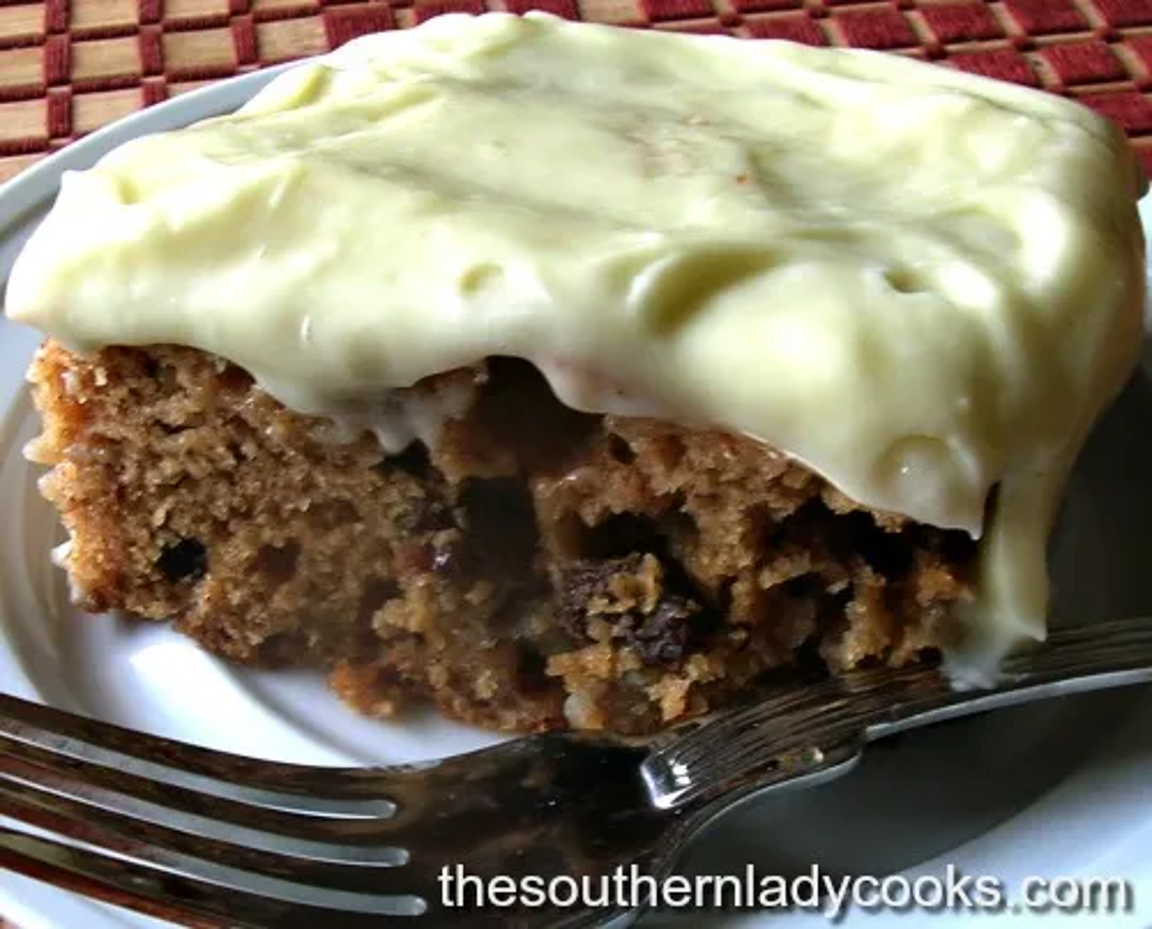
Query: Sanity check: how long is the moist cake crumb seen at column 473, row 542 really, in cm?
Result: Roughly 7.8 cm.
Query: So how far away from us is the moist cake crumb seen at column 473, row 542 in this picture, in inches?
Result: That's 8.2 in.
